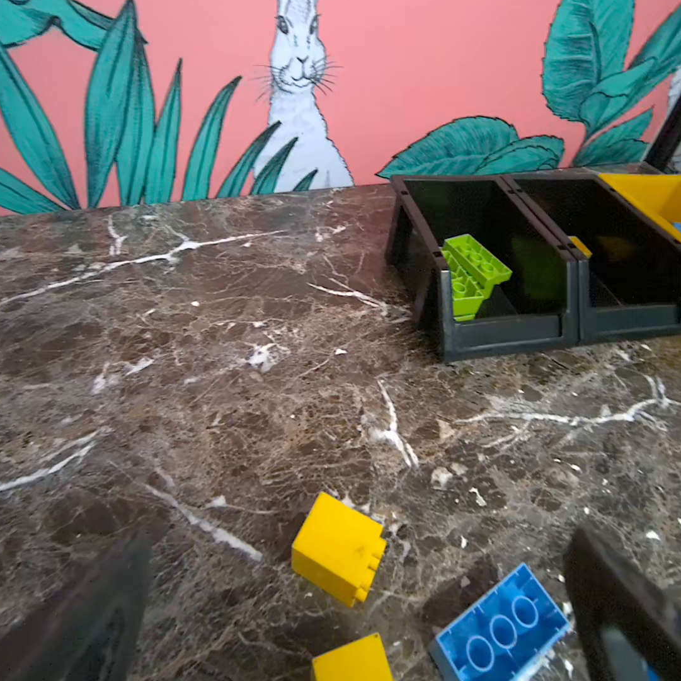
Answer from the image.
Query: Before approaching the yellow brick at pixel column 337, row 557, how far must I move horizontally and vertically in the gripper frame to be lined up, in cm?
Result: It's 0.6 cm to the left and 11.5 cm down in the gripper's frame.
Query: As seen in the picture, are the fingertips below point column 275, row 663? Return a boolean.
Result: False.
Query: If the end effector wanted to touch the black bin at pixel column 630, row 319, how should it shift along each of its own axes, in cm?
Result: In the end effector's own frame, reaching the black bin at pixel column 630, row 319 takes a move of 24.2 cm to the right, 8.2 cm down and 25.7 cm forward.
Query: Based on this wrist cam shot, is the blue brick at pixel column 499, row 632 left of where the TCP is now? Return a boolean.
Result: False
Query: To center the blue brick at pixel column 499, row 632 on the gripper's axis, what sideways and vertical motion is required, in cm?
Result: The in-plane displacement from the gripper axis to the blue brick at pixel column 499, row 632 amounts to 7.6 cm to the right and 14.5 cm down.
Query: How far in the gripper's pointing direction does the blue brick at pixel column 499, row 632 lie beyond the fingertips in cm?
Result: Around 6.1 cm to go.
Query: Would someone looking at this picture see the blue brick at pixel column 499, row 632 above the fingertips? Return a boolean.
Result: False.
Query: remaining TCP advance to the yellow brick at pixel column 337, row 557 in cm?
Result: 7.9 cm more.
